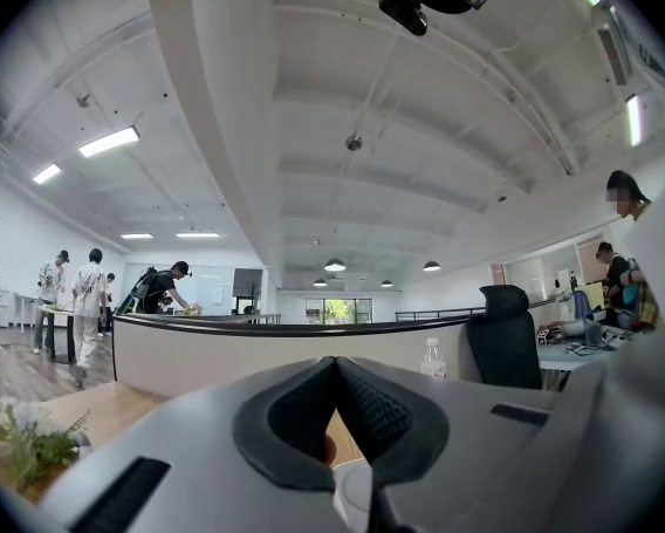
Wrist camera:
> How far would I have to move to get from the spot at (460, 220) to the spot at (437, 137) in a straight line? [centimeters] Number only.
310.7
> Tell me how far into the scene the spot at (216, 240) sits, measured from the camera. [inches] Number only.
177.9
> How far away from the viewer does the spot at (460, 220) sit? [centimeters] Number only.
440.8
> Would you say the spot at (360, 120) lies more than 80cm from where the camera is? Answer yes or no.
Yes
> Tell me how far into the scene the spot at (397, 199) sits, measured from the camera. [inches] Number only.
147.5
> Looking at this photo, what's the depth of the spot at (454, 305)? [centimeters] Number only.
447.0
